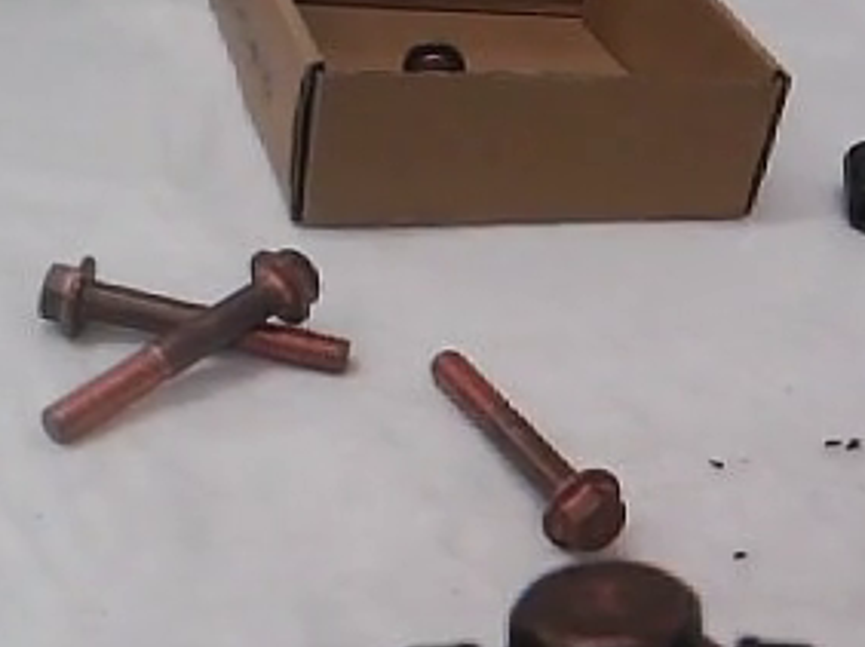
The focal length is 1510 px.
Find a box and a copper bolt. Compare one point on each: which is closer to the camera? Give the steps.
Box: pixel (618, 99), depth ≈ 43.4 cm
Copper bolt: pixel (581, 498), depth ≈ 32.8 cm
Compare the depths: 32.8 < 43.4
Answer: copper bolt
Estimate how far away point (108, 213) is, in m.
0.410
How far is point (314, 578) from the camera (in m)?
0.315
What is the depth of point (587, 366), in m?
0.395
